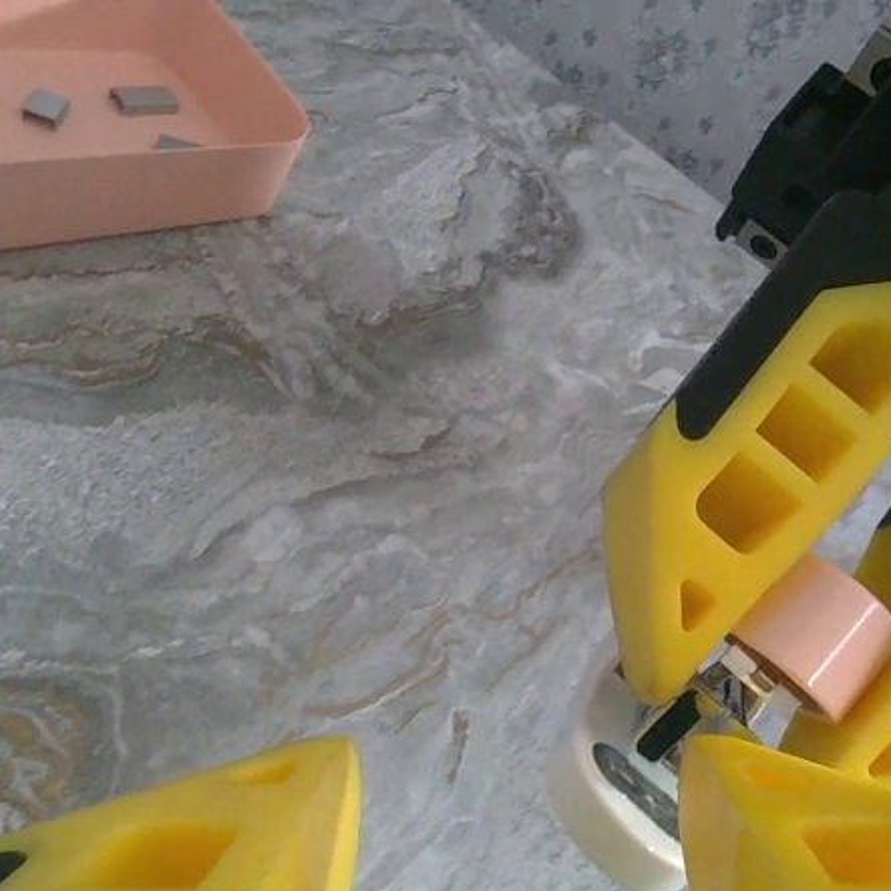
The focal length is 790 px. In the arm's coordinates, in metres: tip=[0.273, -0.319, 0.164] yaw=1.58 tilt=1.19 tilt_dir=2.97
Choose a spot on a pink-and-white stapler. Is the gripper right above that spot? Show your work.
Pink-and-white stapler: at (817, 634)
Going straight down, the gripper lands: below the picture
Error right in the picture ≈ 0.035 m
Error up in the picture ≈ 0.019 m
Picture right, in the arm's axes = (cos(yaw), sin(yaw)) = (cos(1.58), sin(1.58)) = (-0.009, 1.000)
Picture up, in the arm's axes = (-sin(yaw), cos(yaw)) = (-1.000, -0.009)
Move = error right × picture right + error up × picture up = 0.035 × (-0.009, 1.000) + 0.019 × (-1.000, -0.009) = (-0.019, 0.035) m
Target = tip + move = (0.273, -0.319) + (-0.019, 0.035) = (0.254, -0.284) m
Distance to move = √((-0.019)² + 0.035²) = 0.040 m
Lined up (within 0.02 m)? 0.040 ≥ 0.02, so no
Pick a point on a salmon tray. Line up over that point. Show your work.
Salmon tray: at (77, 192)
Going straight down, the gripper lands: below the picture
Error right in the picture ≈ -0.122 m
Error up in the picture ≈ 0.224 m
Picture right, in the arm's axes = (cos(yaw), sin(yaw)) = (cos(1.58), sin(1.58)) = (-0.009, 1.000)
Picture up, in the arm's axes = (-sin(yaw), cos(yaw)) = (-1.000, -0.009)
Move = error right × picture right + error up × picture up = -0.122 × (-0.009, 1.000) + 0.224 × (-1.000, -0.009) = (-0.223, -0.124) m
Target = tip + move = (0.273, -0.319) + (-0.223, -0.124) = (0.050, -0.443) m
Distance to move = √((-0.223)² + (-0.124)²) = 0.255 m
Already lined up (within 0.02 m)? 0.255 ≥ 0.02, so no
